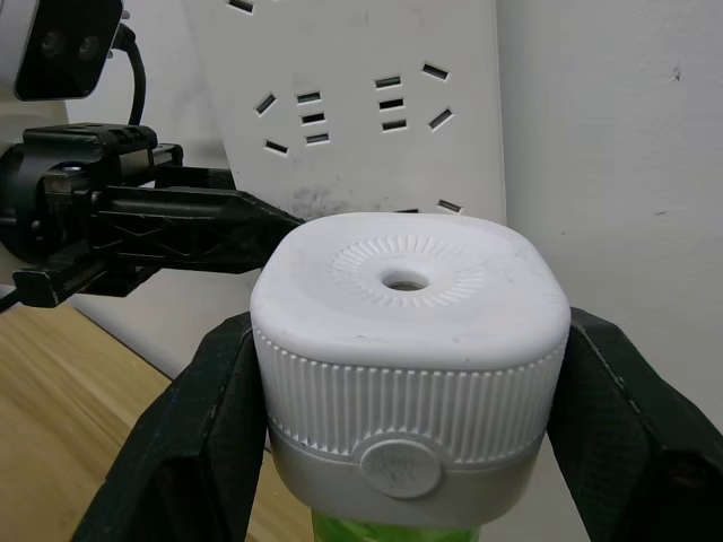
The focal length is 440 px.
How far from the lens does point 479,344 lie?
0.213 ft

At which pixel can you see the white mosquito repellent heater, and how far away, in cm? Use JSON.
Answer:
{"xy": [407, 340], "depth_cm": 6.5}

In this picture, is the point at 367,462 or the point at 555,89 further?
the point at 555,89

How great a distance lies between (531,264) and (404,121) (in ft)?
0.203

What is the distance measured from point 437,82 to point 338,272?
0.222 ft

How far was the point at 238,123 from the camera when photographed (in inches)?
5.05

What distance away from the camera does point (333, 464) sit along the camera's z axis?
0.074 m

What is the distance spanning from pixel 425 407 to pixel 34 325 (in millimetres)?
607

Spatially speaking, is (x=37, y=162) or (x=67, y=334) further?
(x=67, y=334)

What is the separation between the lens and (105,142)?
0.140 metres

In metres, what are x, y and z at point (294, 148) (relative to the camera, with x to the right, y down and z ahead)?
(-0.019, -0.036, 0.132)

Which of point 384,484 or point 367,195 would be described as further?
point 367,195

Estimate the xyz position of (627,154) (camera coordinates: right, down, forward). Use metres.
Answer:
(0.091, -0.039, 0.148)

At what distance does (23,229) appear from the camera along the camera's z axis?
0.440ft

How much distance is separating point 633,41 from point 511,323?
12.0 cm

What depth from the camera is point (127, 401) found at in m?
0.417

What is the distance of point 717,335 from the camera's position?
0.504 feet

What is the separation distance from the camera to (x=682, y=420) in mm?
60
